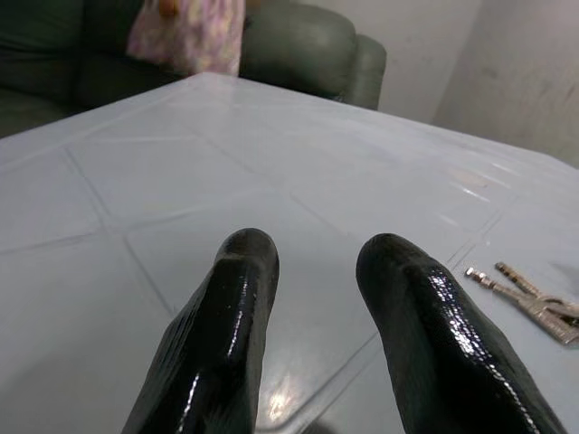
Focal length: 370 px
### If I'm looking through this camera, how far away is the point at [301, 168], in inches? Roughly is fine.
It's about 13 in away.

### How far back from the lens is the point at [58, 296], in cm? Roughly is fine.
Depth: 12 cm.

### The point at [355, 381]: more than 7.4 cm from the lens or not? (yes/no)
yes

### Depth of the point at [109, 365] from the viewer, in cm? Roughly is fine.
Roughly 10 cm.

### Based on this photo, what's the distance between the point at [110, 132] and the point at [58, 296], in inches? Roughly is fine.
Approximately 7 in.

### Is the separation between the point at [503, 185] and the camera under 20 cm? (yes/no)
no

